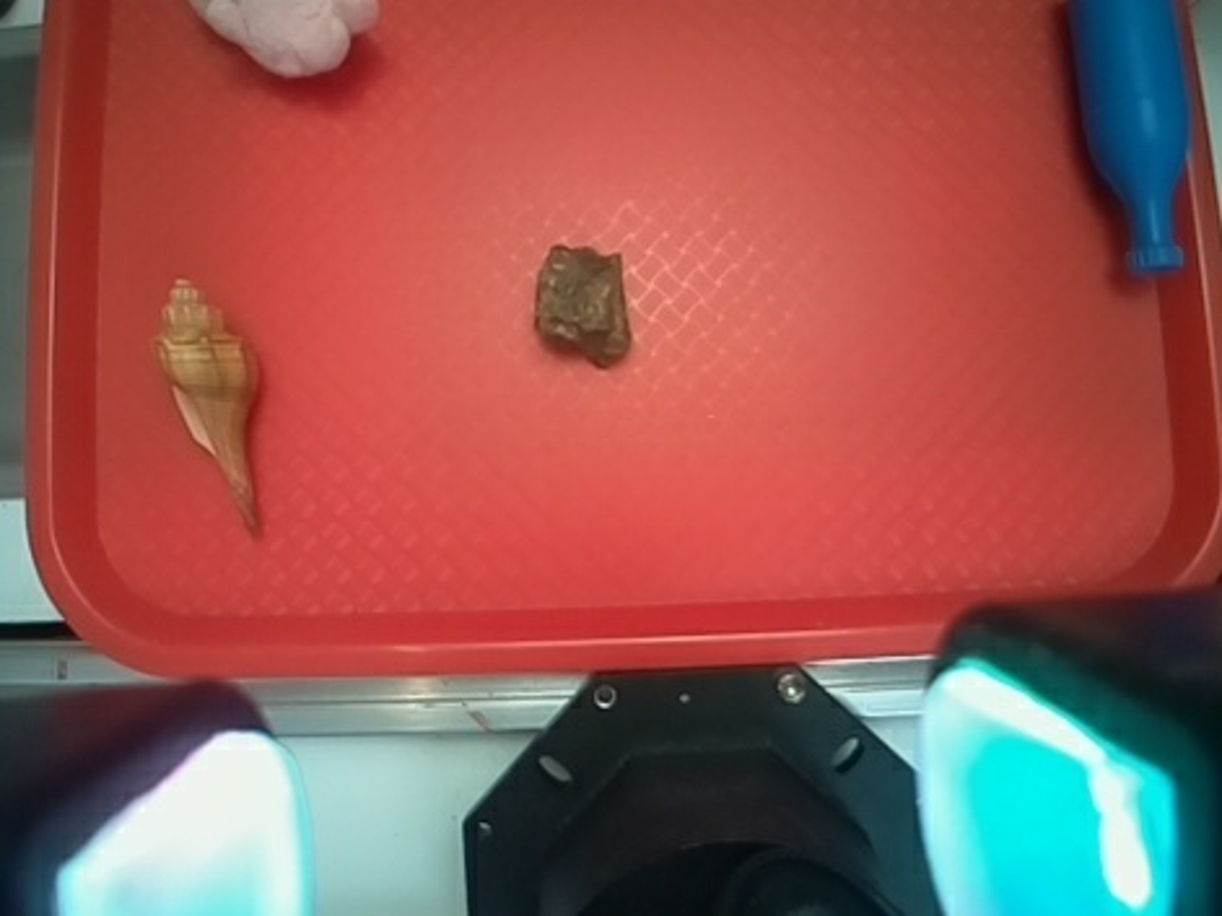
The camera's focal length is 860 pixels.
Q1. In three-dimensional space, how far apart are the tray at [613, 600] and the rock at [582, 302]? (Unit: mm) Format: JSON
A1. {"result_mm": 101}

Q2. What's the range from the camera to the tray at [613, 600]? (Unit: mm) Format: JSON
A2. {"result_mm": 291}

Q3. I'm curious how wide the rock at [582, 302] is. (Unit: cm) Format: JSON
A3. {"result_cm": 2.9}

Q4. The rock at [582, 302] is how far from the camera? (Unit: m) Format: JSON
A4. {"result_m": 0.272}

